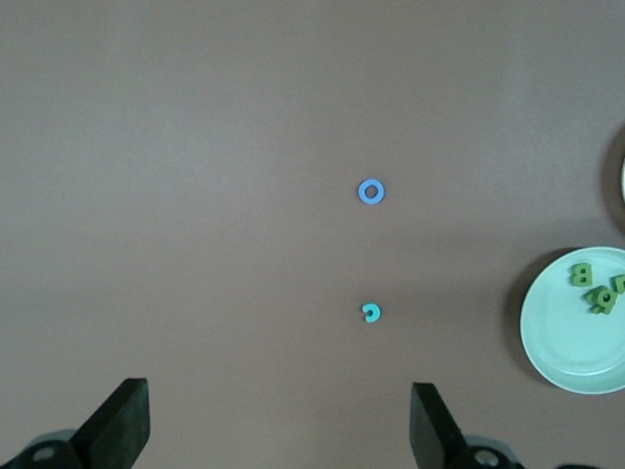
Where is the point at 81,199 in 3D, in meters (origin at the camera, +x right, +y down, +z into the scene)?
(-0.313, -0.047, 0.598)

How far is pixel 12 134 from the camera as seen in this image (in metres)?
0.591

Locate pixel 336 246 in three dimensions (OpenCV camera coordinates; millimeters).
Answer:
(32, 16, 601)

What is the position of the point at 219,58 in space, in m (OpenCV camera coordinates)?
(-0.122, -0.230, 0.580)

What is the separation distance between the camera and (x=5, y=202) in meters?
0.600

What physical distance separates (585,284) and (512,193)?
15.3 cm

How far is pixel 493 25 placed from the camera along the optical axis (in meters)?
0.573

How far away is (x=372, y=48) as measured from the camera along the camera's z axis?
1.894ft

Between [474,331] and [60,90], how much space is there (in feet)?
2.114

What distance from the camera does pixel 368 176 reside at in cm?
59.3

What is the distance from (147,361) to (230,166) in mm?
294

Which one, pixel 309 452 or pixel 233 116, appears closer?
pixel 233 116

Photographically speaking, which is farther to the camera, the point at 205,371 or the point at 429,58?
the point at 205,371

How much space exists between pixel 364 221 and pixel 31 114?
0.467 meters

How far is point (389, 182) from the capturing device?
23.34 inches

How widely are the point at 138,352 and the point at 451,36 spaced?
0.597 meters

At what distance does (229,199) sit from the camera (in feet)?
1.958

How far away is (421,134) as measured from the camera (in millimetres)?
587

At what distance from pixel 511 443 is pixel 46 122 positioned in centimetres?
77.5

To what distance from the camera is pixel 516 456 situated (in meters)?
0.624
